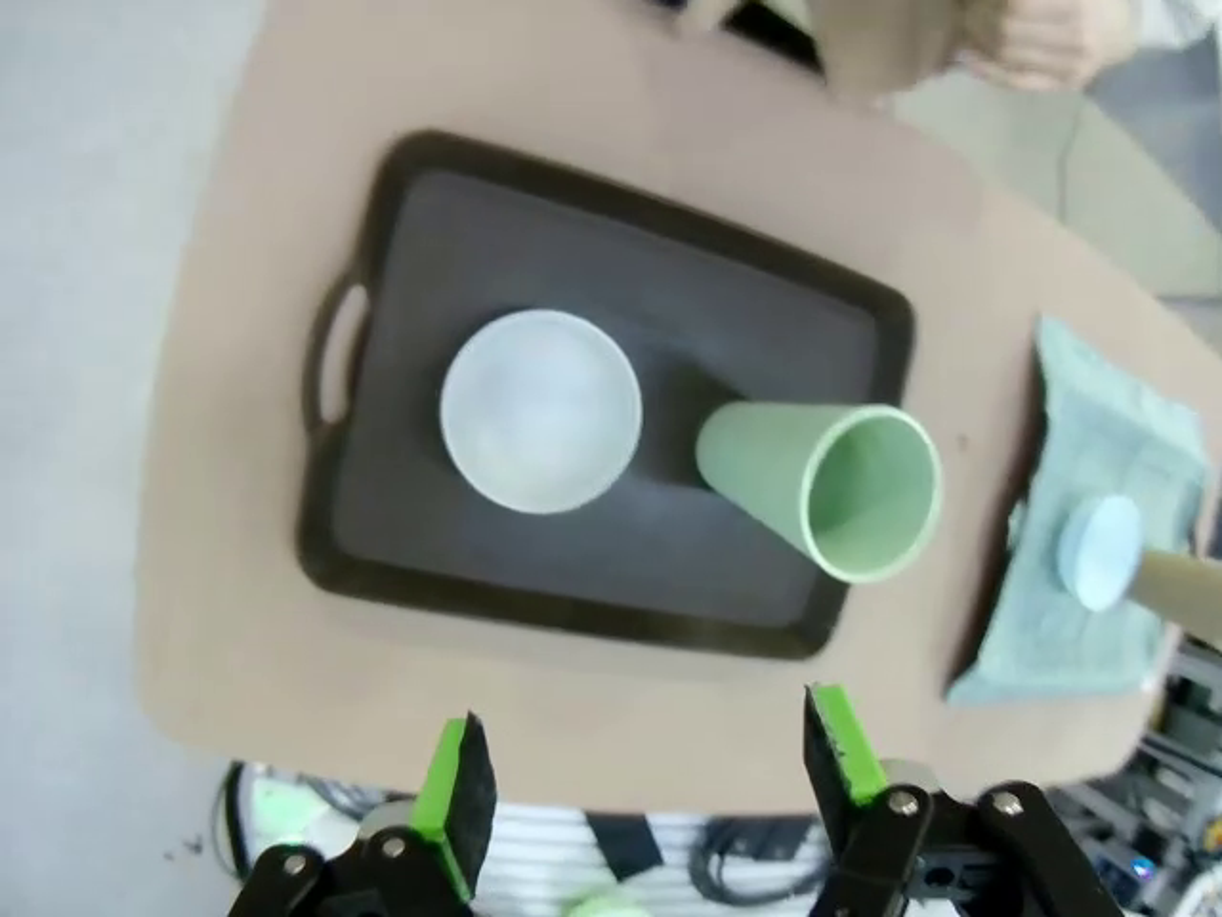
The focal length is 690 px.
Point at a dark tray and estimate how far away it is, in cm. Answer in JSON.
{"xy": [478, 234], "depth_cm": 42.5}
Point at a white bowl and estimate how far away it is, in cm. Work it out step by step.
Pixel: (541, 392)
Edge pixels: (541, 310), (541, 512)
Size in pixels = 512 - 310 = 202 px
Real size ≈ 12.8 cm
Distance from the camera = focal length · real size / size in pixels = 690 · 12.8 / 202 = 43.7 cm
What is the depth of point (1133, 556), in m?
0.591
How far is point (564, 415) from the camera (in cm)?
44.3
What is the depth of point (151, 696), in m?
0.396
